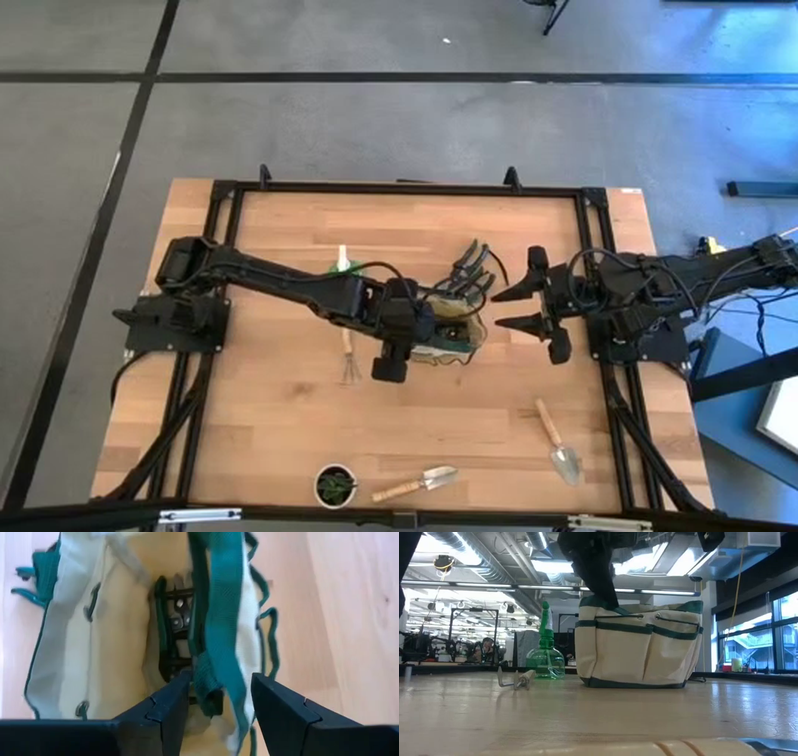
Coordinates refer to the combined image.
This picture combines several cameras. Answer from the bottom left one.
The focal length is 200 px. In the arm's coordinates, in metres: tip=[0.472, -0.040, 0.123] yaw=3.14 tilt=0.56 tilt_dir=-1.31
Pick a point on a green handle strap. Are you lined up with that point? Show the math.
Green handle strap: pixel (209, 688)
Going straight down, the gripper lands at: (220, 681)
Gap right in the image ~ -0.007 m
Gap up in the image ~ -0.004 m
Image right, in the arm's axes = (cos(yaw), sin(yaw)) = (cos(3.14), sin(3.14)) = (-1.000, 0.002)
Image up, in the arm's axes = (-sin(yaw), cos(yaw)) = (-0.002, -1.000)
Move = gap right * image right + gap up * image up = -0.007 * (-1.000, 0.002) + (-0.004) * (-0.002, -1.000) = (0.007, 0.004) m
Goal = tip + move = (0.472, -0.040) + (0.007, 0.004) = (0.479, -0.036) m
Distance to move = sqrt(0.007**2 + 0.004**2) = 0.008 m
Lined up (within 0.02 m)? 0.008 < 0.02, so yes
